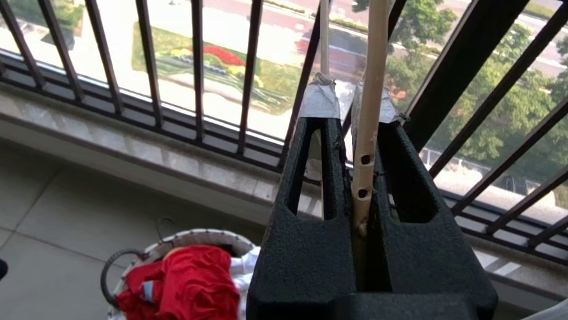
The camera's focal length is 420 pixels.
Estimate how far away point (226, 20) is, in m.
0.884
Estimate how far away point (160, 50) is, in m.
1.026
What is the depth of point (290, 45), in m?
0.890
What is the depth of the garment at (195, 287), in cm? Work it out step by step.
Physical size ~ 23.3 cm
Edges: (127, 287), (235, 287)
Size in pixels = 235 - 127 = 108 px
Depth = focal length * physical size / size in pixels = 420 * 23.3 / 108 = 90.6 cm
